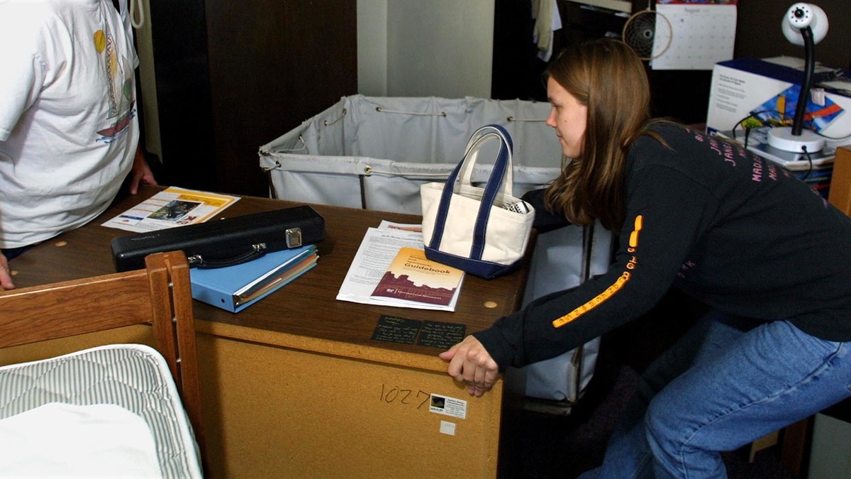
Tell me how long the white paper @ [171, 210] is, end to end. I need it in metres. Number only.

0.3

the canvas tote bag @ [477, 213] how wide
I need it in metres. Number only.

0.3

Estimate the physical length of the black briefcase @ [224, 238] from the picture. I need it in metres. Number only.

0.5

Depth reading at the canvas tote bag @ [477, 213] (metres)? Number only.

2.7

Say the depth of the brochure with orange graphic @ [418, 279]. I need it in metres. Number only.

2.7

